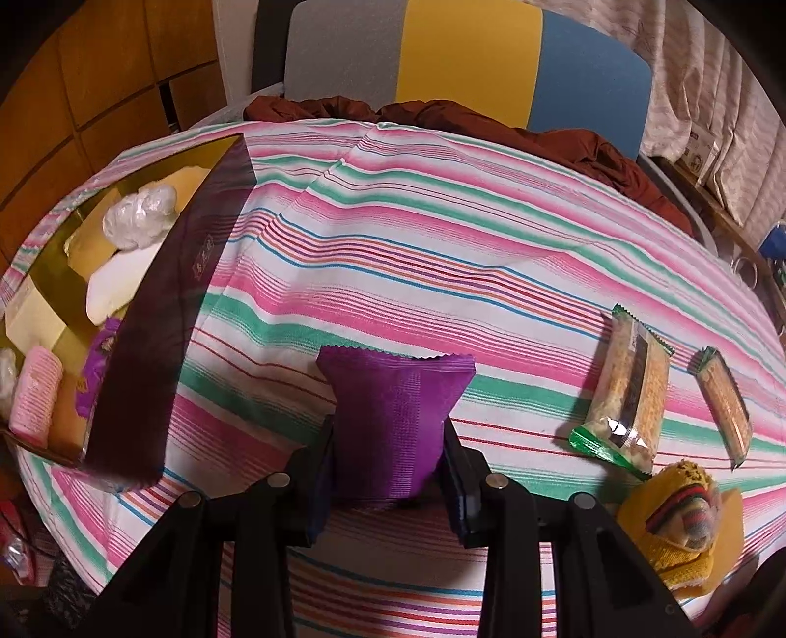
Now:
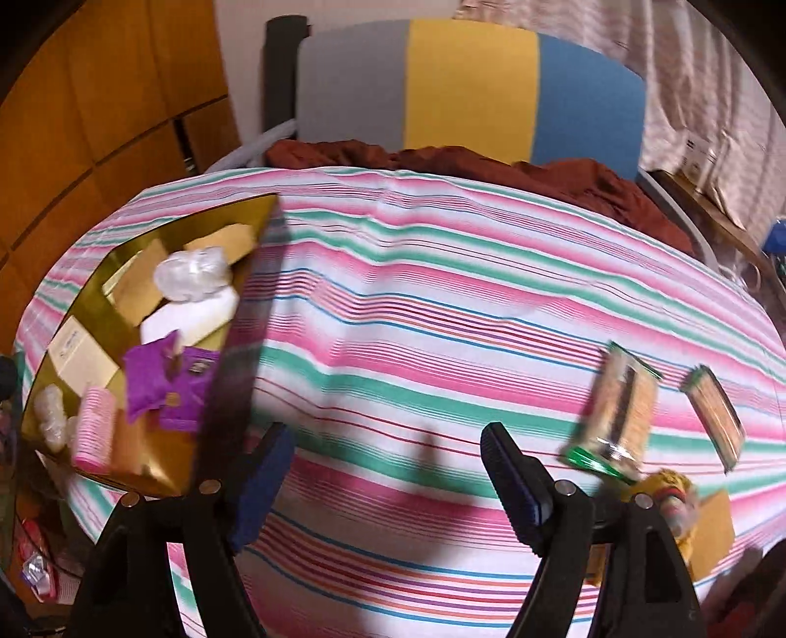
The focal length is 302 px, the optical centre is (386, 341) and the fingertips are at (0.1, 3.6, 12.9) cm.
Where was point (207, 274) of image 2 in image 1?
[152, 213]
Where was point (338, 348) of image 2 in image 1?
[284, 294]
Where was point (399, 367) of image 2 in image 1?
[355, 317]
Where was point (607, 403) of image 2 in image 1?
[617, 377]
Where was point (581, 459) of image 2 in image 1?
[584, 444]
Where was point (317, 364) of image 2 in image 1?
[258, 311]
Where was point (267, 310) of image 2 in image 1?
[215, 254]
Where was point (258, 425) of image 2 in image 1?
[187, 384]
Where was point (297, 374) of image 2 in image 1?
[235, 323]
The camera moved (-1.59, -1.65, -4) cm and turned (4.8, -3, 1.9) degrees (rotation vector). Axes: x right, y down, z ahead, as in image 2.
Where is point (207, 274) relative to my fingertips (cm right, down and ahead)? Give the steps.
Same point in image 1: (152, 213)
Lens distortion: too large to triangulate
Estimated depth ≈ 20.2 cm
Right of the camera ≈ -14.0 cm
Down from the camera ≈ -5.3 cm
From the fingertips = (right, down, depth) − fingertips = (-14.0, -5.3, 20.2) − (0.1, 3.6, 12.9) = (-14.1, -8.9, 7.3) cm
Is that point where the fingertips would close? no
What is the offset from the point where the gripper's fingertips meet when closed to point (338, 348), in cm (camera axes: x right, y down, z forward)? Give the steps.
Same point in image 1: (284, 294)
Lens distortion: small
Corrected for the turn = (284, 294) rotated by (-4.8, 3, -1.9) degrees = (301, 323)
Shift in x = 301 − 338 = -37 px
Pixels from centre = 301 − 386 = -85 px
Depth = (focal length × move right − pixels from centre × move ahead) ÷ shift = (302 × (-1.59) − (-85) × (-4)) ÷ (-37) = (-480.18 − 340) ÷ (-37) = -820.18 ÷ (-37) = 22.2 cm
Right of the camera = (x − centre x) × depth ÷ focal length = (338 − 386) × 22.2 ÷ 302 = -3.5 cm
Down from the camera = (y − centre y) × depth ÷ focal length = (348 − 341) × 22.2 ÷ 302 = 0.5 cm
From the fingertips = (right, down, depth) − fingertips = (-3.5, 0.5, 22.2) − (0.1, 3.6, 12.9) = (-3.6, -3.1, 9.3) cm
Is that point where the fingertips would close? no
